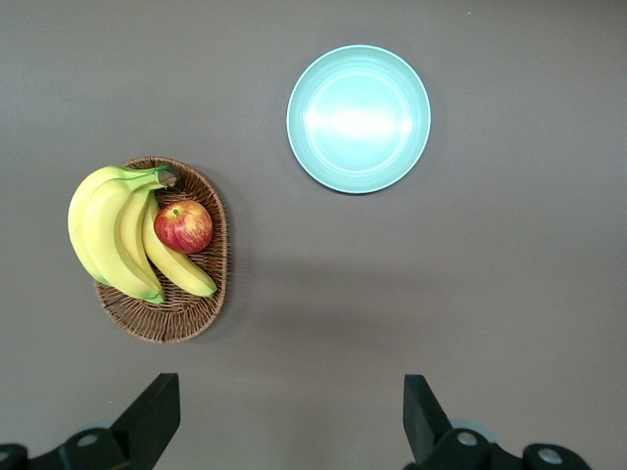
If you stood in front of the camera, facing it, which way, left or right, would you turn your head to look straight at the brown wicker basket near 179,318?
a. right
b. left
a. right
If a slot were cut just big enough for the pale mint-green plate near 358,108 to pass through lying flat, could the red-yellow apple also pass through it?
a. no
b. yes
b. yes
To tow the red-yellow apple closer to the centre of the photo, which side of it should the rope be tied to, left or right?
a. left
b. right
b. right
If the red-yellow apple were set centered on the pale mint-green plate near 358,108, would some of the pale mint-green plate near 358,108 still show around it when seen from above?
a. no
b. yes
b. yes
